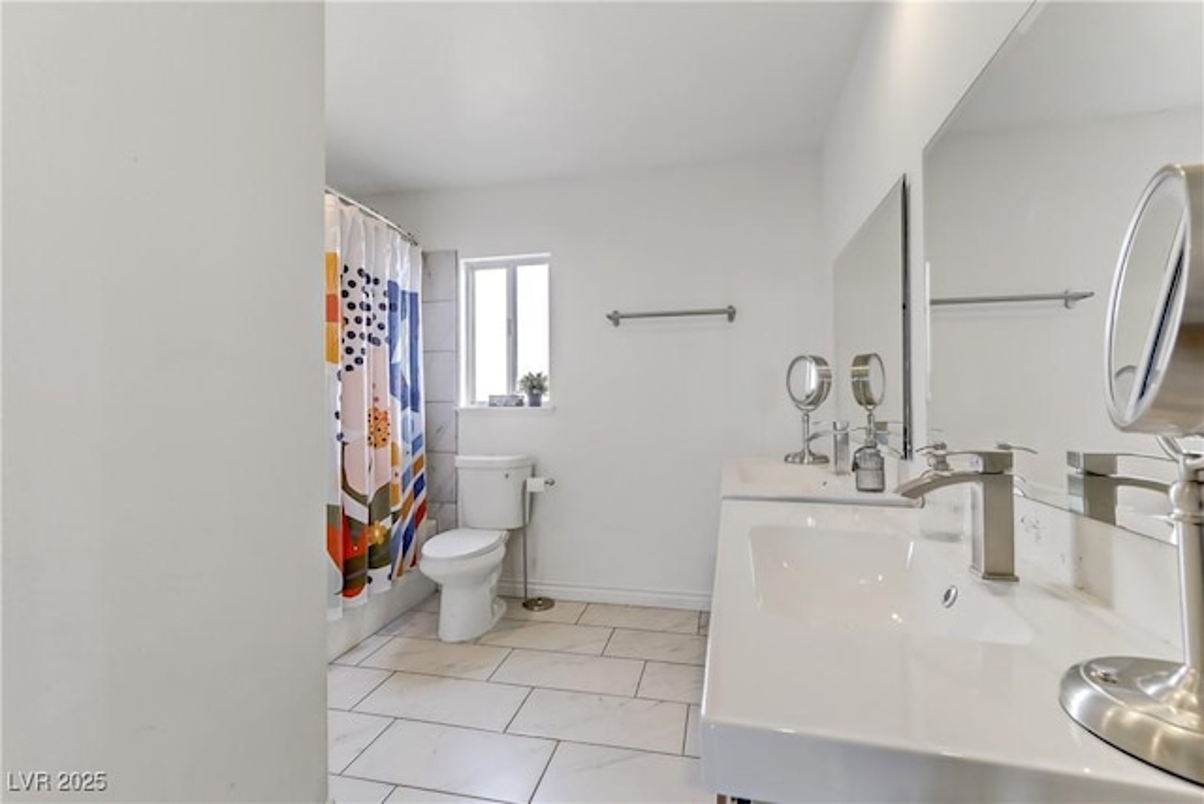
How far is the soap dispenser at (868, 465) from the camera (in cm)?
149.9
